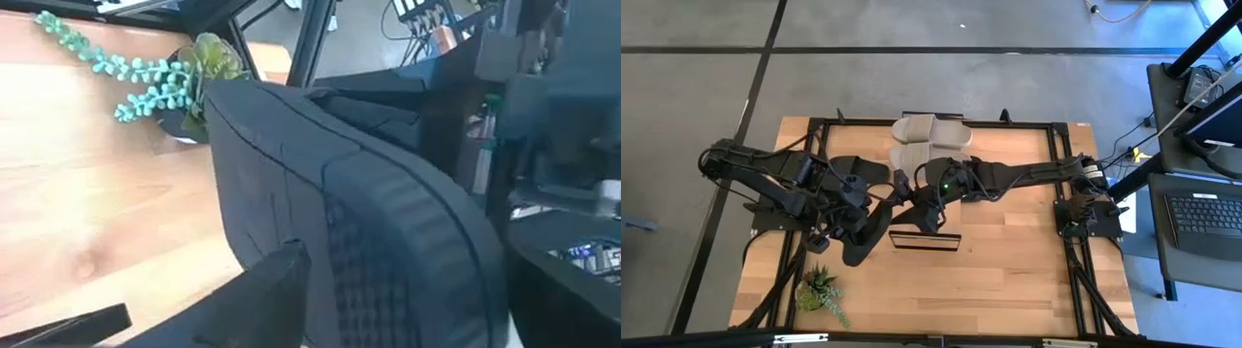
[request] Teleop check — nudging the hand 0.5 m forward, would it still be short of the small green potted plant @ column 167, row 78? (Y/N)
[reply] N
[request] what sideways move puts the gripper in line with the small green potted plant @ column 167, row 78 (metres)?
[reply] left: 0.192
[request] up/down in my cam frame to face the small green potted plant @ column 167, row 78
[reply] up
